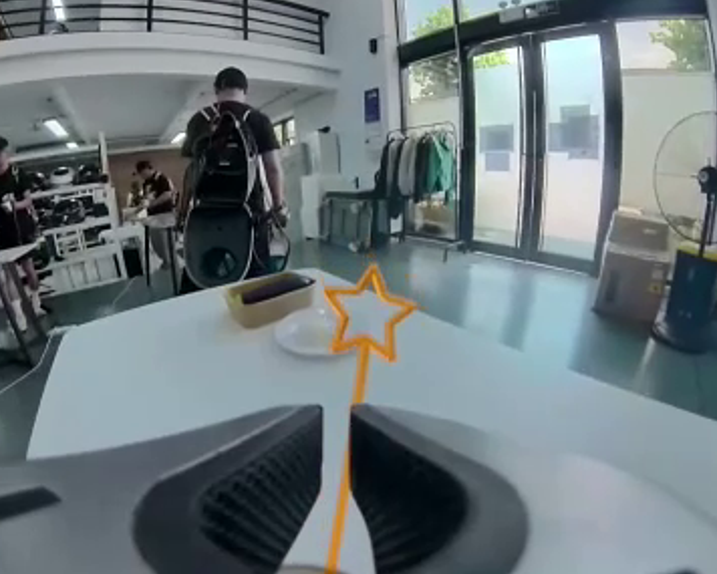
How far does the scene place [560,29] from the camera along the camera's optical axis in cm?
216.4

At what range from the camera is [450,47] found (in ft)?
9.934

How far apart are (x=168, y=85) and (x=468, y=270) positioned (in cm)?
460.1

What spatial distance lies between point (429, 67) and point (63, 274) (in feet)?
18.371

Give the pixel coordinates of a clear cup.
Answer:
[315, 333]

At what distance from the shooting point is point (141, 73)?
8.057 feet

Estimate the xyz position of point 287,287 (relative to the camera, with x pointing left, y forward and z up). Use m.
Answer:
(0.130, 0.545, -0.001)

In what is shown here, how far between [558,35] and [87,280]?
634.3cm

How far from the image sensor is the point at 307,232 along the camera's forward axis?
5033mm

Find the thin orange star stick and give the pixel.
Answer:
(365, 317)

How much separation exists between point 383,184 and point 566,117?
2.289 meters

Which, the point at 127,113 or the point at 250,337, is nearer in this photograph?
the point at 250,337

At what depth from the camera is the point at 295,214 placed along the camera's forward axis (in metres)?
5.191

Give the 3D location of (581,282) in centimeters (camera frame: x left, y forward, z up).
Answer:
(-221.6, 272.3, -0.2)

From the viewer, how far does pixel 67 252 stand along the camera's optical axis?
9.884 ft

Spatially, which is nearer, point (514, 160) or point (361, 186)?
point (514, 160)

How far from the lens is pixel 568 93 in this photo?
2.424 meters

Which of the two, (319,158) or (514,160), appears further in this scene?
(319,158)

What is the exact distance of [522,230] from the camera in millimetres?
3309
